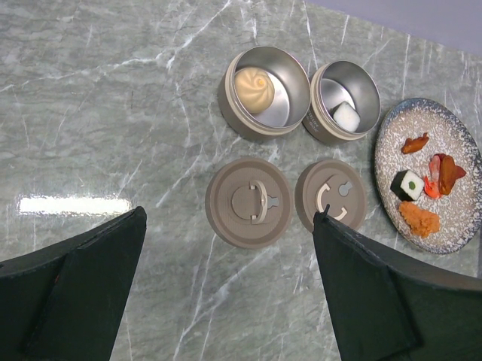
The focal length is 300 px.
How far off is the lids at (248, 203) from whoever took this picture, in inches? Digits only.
14.6
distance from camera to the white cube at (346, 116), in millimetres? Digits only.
427
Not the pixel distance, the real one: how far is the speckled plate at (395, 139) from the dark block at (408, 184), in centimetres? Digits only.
8.3
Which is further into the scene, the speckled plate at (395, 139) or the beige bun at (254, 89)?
speckled plate
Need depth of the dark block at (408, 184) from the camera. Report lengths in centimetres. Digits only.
46.2
